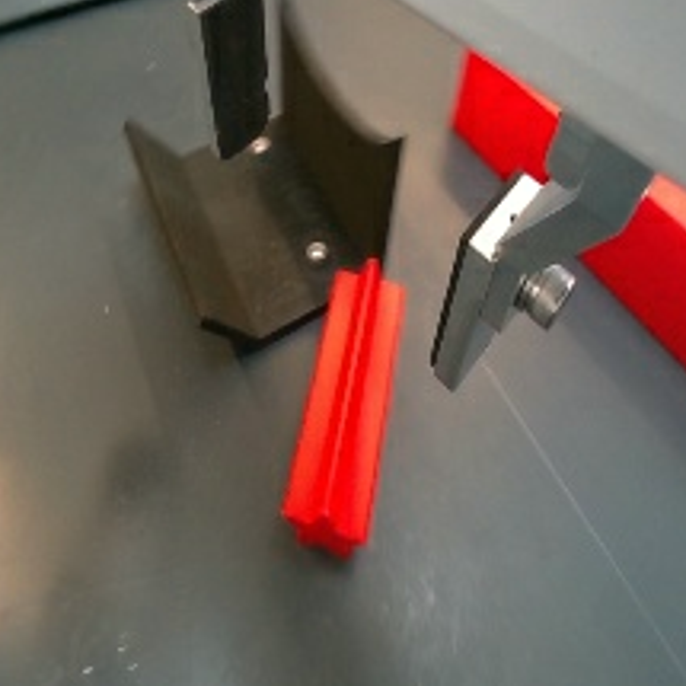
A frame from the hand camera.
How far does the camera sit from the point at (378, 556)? 21.6 cm, roughly.
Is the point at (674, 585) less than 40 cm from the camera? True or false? true
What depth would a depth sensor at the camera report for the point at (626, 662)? It's 20.7 cm away.
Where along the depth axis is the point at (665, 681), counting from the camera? Roughly 20.5 cm from the viewpoint.
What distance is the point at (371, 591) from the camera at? About 21.0 cm from the camera.
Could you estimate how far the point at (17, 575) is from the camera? I'd say 20.1 cm.
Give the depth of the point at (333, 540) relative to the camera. Looks like 20.4 cm.
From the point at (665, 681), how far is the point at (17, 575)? approx 26.4 cm
